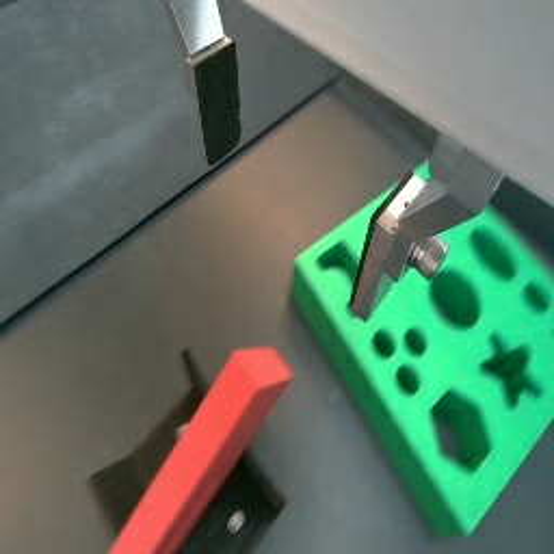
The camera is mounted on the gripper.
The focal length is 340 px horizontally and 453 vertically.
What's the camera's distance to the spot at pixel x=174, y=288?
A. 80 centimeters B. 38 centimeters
B. 38 centimeters
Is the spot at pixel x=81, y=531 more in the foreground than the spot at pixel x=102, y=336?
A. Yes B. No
A. Yes
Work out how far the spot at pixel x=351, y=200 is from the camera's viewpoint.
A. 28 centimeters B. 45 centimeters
B. 45 centimeters
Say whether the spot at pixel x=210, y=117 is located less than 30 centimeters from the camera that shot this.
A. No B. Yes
B. Yes
